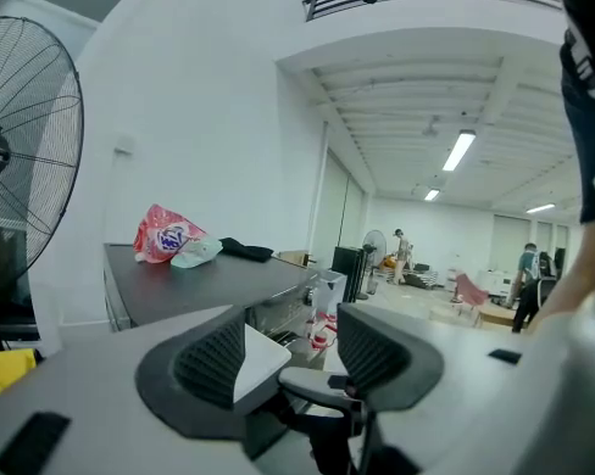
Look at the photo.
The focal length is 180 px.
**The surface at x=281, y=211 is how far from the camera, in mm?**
1755 millimeters

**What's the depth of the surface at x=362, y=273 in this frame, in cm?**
289.5 centimeters

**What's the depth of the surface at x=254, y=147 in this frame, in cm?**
128.9 centimeters

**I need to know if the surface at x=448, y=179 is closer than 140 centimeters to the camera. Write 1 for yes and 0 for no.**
0

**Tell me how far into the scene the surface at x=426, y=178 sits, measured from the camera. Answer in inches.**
147.4 inches

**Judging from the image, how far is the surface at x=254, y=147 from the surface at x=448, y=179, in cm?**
420.6 centimeters

